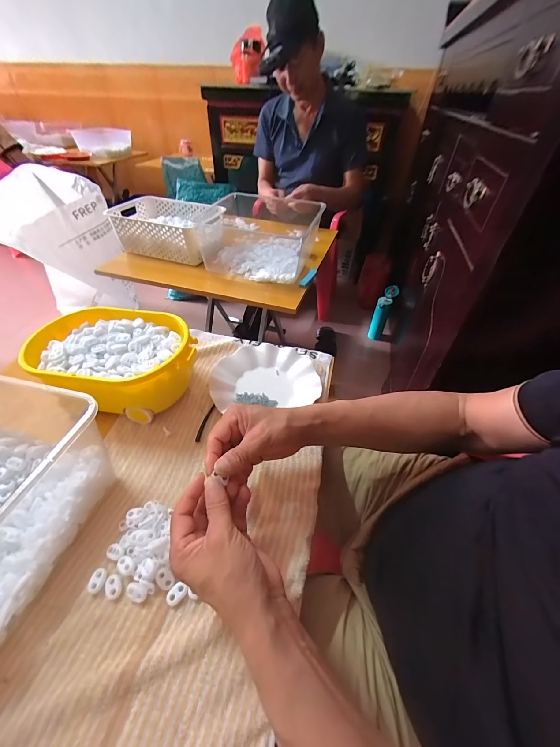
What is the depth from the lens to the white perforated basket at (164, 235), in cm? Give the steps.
Opposite edges: (106, 215), (196, 230)
True size across the line of sight ≈ 28.1 cm
Size in pixels = √((196 − 106)² + (230 − 215)²) = 91 px
Focal length ≈ 290 px
Distance from the camera = focal length × true size / size in pixels = 290 × 28.1 / 91 = 89.5 cm
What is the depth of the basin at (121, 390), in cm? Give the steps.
Opposite edges: (28, 338), (189, 384)
True size across the line of sight ≈ 27.1 cm
Size in pixels = √((189 − 28)² + (384 − 338)²) = 167 px
Distance from the camera = focal length × true size / size in pixels = 290 × 27.1 / 167 = 47.1 cm
